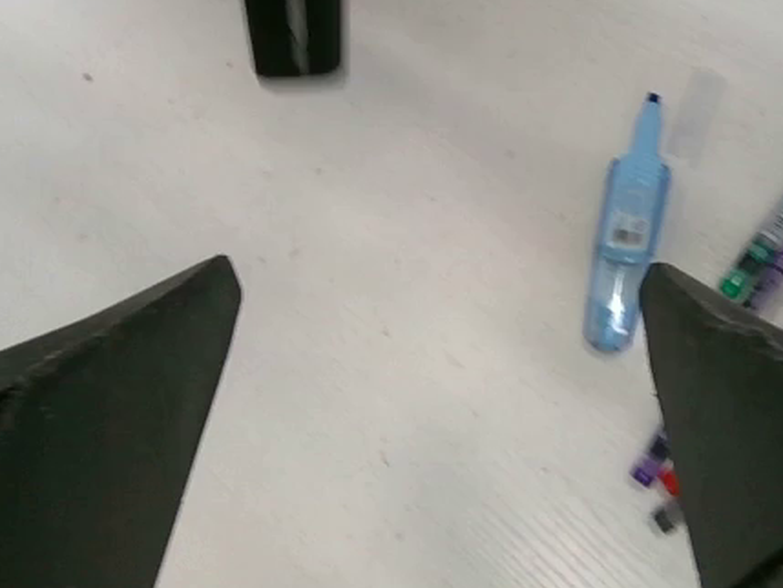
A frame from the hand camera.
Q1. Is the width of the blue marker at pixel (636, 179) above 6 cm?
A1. No

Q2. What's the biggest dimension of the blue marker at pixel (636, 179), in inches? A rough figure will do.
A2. About 5 in

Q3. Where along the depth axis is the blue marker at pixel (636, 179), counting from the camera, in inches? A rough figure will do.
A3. About 12 in

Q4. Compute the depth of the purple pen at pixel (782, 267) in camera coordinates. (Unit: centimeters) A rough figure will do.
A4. About 29 cm

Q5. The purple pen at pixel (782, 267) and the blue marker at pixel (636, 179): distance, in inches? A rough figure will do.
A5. About 3 in

